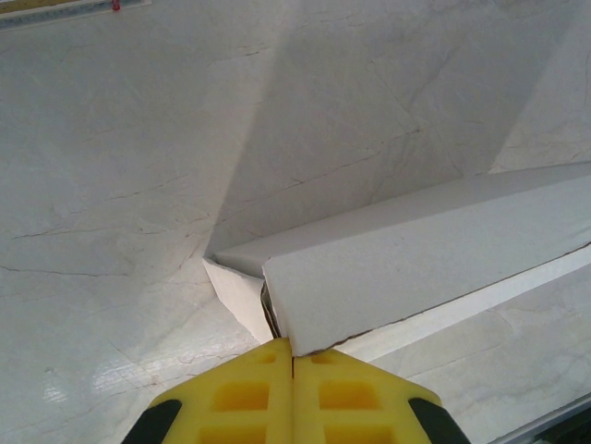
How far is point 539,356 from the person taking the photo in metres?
0.336

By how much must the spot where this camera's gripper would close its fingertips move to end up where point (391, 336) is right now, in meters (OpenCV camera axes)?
(0.026, -0.005, 0.004)

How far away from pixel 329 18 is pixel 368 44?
0.031 m

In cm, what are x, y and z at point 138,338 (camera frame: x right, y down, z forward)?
(-8.6, 6.5, 20.4)

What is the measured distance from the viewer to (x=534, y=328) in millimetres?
328

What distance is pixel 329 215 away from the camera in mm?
239

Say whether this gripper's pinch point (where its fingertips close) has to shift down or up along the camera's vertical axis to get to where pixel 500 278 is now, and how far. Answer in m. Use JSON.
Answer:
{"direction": "up", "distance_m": 0.018}

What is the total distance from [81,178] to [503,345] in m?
0.348

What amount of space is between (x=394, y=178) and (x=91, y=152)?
18.8 cm

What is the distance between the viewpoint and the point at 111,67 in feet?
0.601

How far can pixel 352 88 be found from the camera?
233mm

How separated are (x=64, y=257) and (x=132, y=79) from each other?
0.325 feet

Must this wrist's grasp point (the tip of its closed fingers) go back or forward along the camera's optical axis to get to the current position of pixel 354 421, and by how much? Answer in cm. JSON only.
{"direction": "back", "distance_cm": 3.4}

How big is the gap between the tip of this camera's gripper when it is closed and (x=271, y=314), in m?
0.015

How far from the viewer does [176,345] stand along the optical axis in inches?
8.37

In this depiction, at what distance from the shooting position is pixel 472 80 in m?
0.267

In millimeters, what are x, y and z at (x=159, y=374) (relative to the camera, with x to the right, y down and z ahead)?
(-77, 88, 211)

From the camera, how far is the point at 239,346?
0.744ft

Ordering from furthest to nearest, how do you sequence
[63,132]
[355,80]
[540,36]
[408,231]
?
1. [540,36]
2. [355,80]
3. [63,132]
4. [408,231]

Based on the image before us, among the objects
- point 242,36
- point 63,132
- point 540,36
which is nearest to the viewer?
point 63,132

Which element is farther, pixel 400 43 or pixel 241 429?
pixel 400 43

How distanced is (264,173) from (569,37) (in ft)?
0.943

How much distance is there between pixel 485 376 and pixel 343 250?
11.11 inches

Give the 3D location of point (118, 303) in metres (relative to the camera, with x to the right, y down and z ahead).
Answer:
(-0.094, 0.044, 0.198)

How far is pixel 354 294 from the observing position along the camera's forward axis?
0.099 m

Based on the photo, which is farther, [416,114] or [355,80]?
[416,114]
